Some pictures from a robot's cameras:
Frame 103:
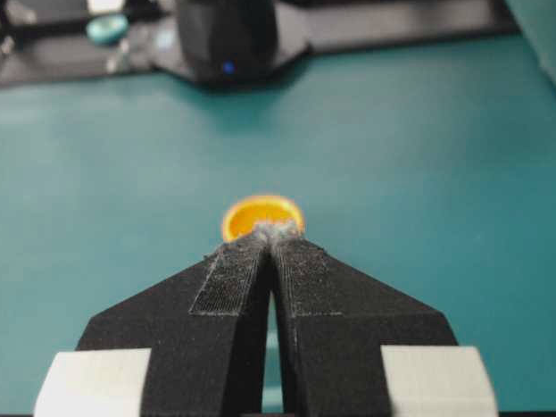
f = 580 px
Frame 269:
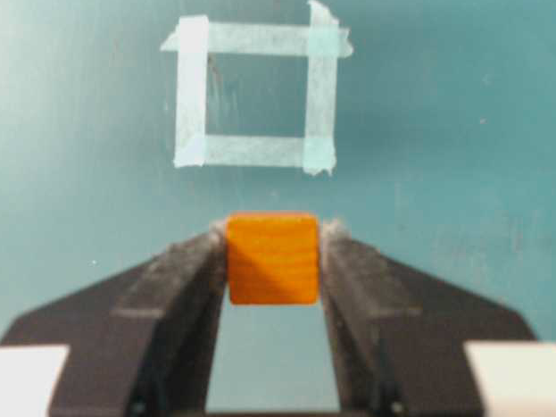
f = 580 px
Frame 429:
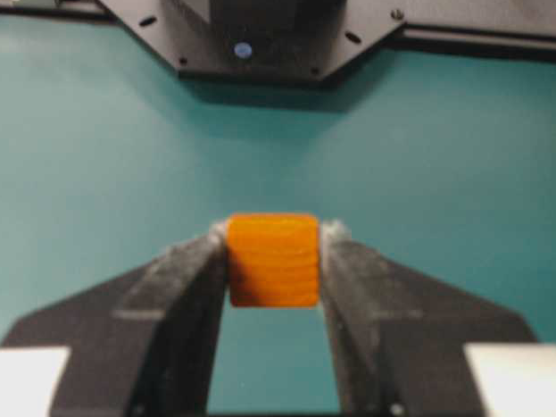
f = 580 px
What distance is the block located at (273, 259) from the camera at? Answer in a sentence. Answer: The photo places the block located at (273, 259) at a depth of 0.147 metres.
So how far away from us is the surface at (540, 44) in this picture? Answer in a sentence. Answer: By my estimate, the surface at (540, 44) is 0.378 metres from the camera.
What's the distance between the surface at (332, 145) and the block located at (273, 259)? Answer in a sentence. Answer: In the real scene, the surface at (332, 145) and the block located at (273, 259) are separated by 0.190 metres, point to point.
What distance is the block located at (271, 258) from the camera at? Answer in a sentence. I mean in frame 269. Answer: The estimated depth of the block located at (271, 258) from the camera is 0.145 metres.
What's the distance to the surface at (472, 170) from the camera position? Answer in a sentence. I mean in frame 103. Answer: The surface at (472, 170) has a depth from the camera of 0.554 metres.
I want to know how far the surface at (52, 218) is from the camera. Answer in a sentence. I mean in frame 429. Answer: The photo places the surface at (52, 218) at a depth of 0.288 metres.
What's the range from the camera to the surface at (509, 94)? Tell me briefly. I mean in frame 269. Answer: The surface at (509, 94) is at a depth of 0.245 metres.
